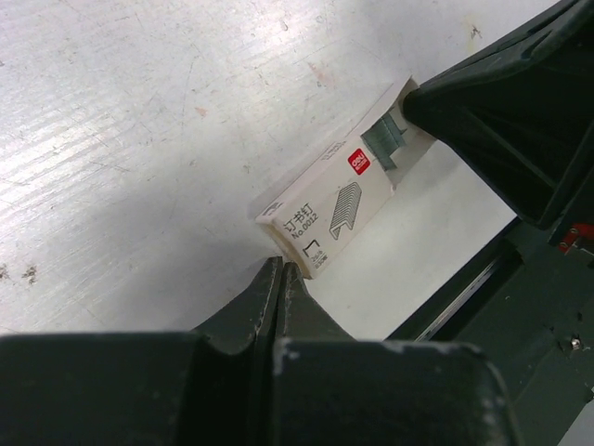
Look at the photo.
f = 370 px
Check the photo: how much farther is the spot at pixel (288, 229) than the spot at pixel (592, 175)?
Options: 8 mm | 39 mm | 18 mm
39 mm
Range to the spot at pixel (97, 167)?
Options: 248 mm | 60 mm | 504 mm | 122 mm
122 mm
Find out if the spot at pixel (266, 143) is farther than 400 mm from the camera
Options: Yes | No
No
From this vantage point, how far off is the spot at pixel (172, 190)?
Options: 327 mm | 209 mm | 133 mm | 513 mm
133 mm
